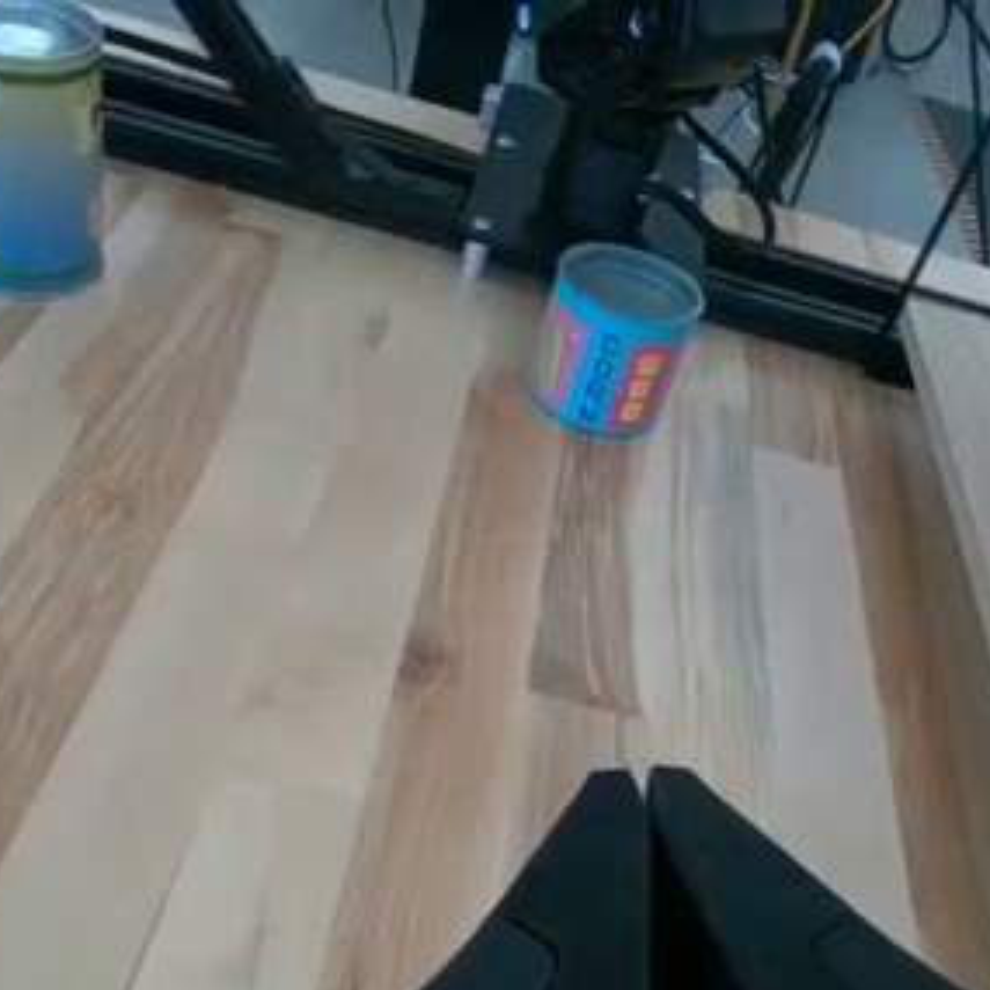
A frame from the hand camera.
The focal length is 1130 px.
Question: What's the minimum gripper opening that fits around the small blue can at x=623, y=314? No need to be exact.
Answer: About 6 cm.

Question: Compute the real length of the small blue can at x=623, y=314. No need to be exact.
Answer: That's around 8 cm.

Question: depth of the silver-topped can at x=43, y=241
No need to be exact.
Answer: Around 47 cm.

